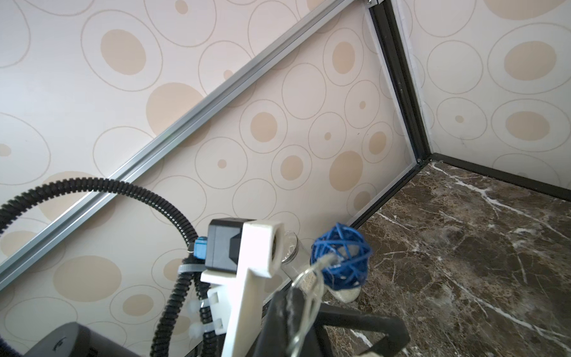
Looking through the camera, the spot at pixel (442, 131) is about 20.8 inches away.
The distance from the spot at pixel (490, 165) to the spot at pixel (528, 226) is 6.4 inches.
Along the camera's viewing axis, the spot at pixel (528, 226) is 14.0 inches out.
